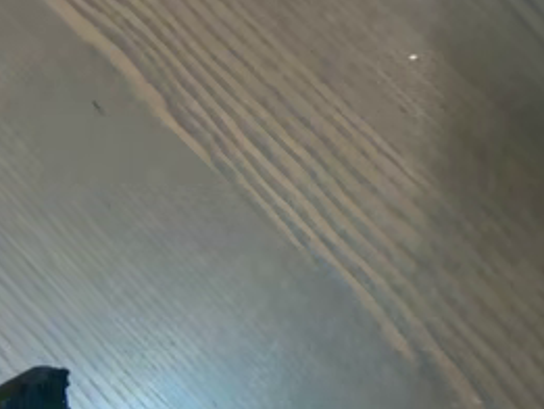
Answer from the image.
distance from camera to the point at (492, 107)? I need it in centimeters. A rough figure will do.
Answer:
approximately 40 centimeters
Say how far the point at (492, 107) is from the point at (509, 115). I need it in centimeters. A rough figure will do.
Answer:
approximately 1 centimeter
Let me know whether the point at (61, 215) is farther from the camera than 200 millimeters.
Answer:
yep
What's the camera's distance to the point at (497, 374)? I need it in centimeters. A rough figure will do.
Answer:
approximately 37 centimeters
